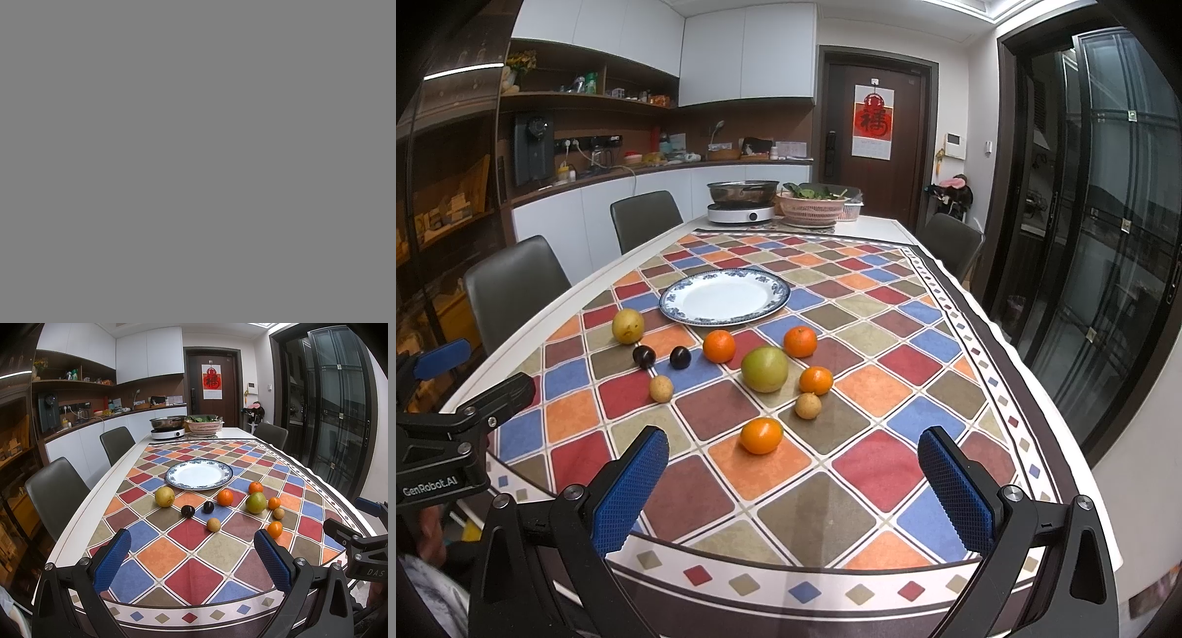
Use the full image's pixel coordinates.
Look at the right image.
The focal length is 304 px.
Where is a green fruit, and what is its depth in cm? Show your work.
Pixel: (764, 368)
Edge pixels: (741, 375), (788, 364)
Size in the image = √((788 - 741)² + (375 - 364)²) = 48 px
Actual size ≈ 4.7 cm
Distance = focal length · actual size / size in the image = 304 · 4.7 / 48 = 29.8 cm
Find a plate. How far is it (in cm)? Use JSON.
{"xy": [724, 297], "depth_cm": 49.7}
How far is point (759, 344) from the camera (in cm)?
39.0
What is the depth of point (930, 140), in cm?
185.0
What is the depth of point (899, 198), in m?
2.303
